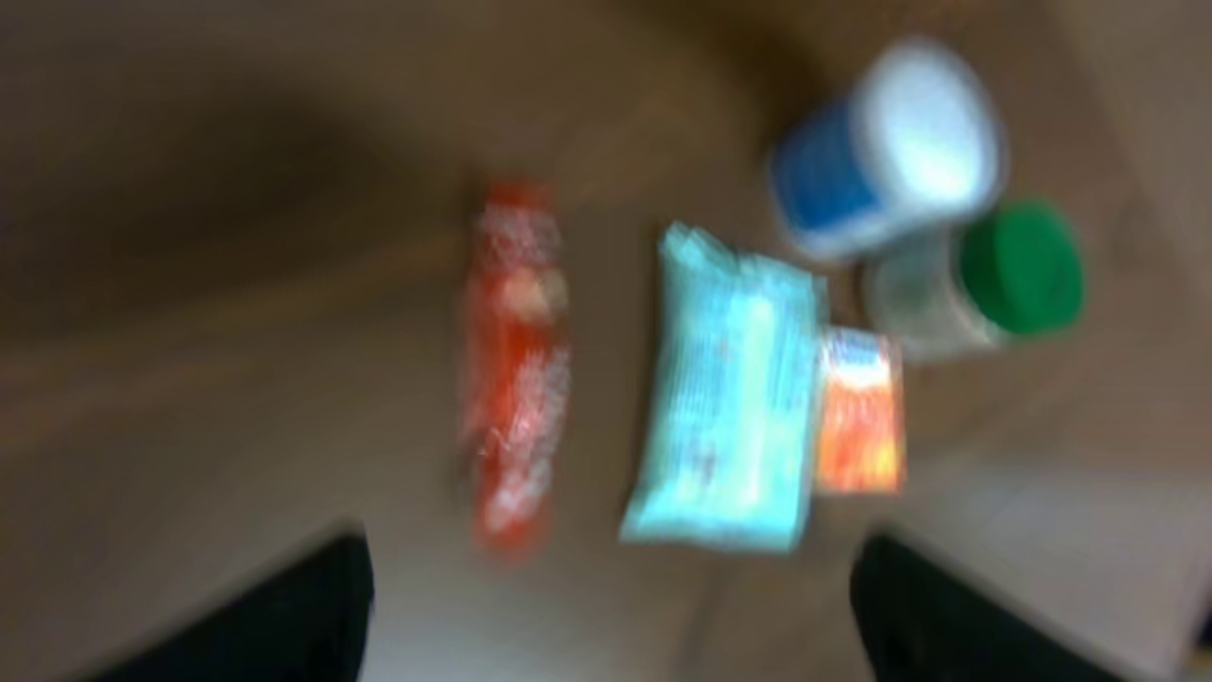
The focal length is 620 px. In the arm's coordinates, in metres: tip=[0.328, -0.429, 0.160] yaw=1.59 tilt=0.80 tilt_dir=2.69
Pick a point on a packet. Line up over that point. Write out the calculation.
Packet: pixel (722, 493)
Where the gripper would land: (425, 514)
Gap right in the picture ≈ 0.126 m
Gap up in the picture ≈ 0.010 m
Picture right, in the arm's axes = (cos(yaw), sin(yaw)) = (cos(1.59), sin(1.59)) = (-0.019, 1.000)
Picture up, in the arm's axes = (-sin(yaw), cos(yaw)) = (-1.000, -0.019)
Move = gap right * picture right + gap up * picture up = 0.126 * (-0.019, 1.000) + 0.010 * (-1.000, -0.019) = (-0.012, 0.126) m
Goal = tip + move = (0.328, -0.429) + (-0.012, 0.126) = (0.316, -0.303) m
Length of the move = sqrt((-0.012)^2 + 0.126^2) = 0.127 m
Already lined up (within 0.02 m)? 0.127 >= 0.02, so no
